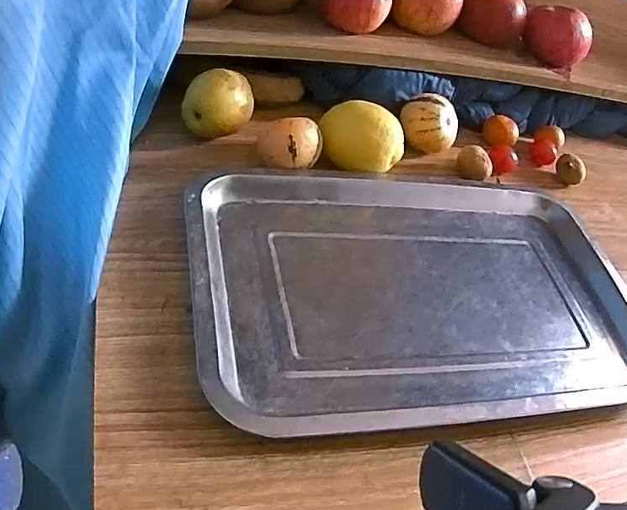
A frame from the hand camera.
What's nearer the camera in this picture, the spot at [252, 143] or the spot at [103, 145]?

The spot at [103, 145].

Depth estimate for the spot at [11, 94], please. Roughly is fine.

0.24 metres.

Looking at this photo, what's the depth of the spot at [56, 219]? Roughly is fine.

0.33 metres.

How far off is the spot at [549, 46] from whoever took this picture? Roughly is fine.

0.54 metres.

